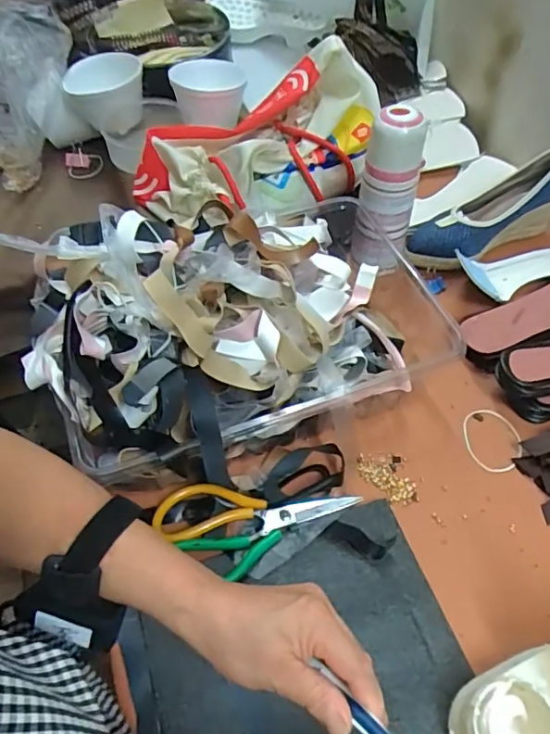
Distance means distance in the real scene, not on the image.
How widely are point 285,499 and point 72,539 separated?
9.23 inches

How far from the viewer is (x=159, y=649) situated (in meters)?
0.456

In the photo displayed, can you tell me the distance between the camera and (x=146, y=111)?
0.887 metres

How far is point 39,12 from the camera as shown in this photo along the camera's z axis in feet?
2.760

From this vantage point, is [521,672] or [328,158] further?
[328,158]

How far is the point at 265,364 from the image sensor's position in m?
0.484

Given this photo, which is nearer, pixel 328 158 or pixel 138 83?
pixel 328 158

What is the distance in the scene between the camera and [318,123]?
2.417ft

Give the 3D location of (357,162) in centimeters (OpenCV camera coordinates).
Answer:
(11.2, -27.6, 73.8)

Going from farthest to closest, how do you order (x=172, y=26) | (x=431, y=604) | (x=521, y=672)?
(x=172, y=26), (x=431, y=604), (x=521, y=672)

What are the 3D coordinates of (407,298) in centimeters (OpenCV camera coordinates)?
(15.9, -8.1, 65.1)

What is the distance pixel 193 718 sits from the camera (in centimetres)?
42.8

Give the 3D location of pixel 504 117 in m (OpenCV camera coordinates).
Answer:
(0.332, -0.362, 0.789)

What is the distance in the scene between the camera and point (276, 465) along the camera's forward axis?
0.551m

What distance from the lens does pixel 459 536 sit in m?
0.519

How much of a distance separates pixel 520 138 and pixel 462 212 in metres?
0.187

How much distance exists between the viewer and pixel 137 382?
1.416 feet

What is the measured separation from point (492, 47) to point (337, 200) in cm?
37.3

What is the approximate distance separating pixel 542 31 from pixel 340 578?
2.315 ft

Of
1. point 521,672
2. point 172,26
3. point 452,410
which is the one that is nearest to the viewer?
point 521,672

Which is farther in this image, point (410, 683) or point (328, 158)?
point (328, 158)

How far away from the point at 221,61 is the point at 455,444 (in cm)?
70.4

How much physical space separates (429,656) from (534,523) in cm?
16.7
